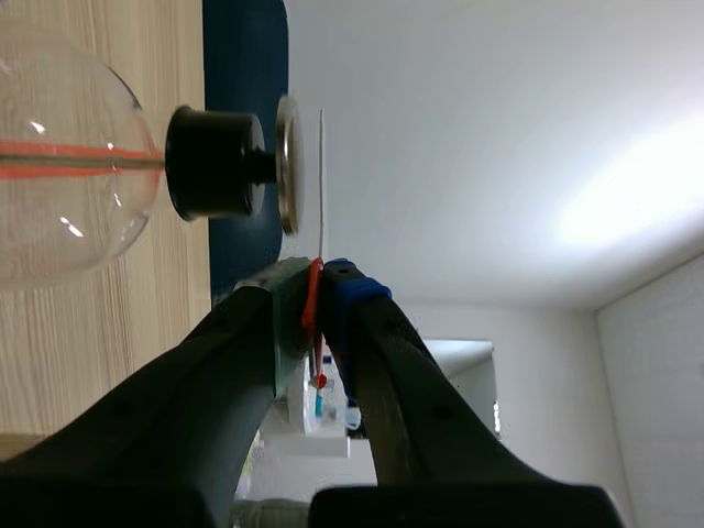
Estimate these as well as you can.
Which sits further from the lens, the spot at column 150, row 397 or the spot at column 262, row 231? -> spot at column 262, row 231
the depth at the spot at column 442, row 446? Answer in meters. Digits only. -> 0.061
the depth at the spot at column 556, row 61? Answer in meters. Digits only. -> 1.021
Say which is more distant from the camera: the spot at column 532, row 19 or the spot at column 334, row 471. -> spot at column 334, row 471
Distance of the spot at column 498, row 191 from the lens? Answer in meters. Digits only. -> 1.508
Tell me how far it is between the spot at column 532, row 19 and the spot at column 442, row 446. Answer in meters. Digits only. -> 1.099
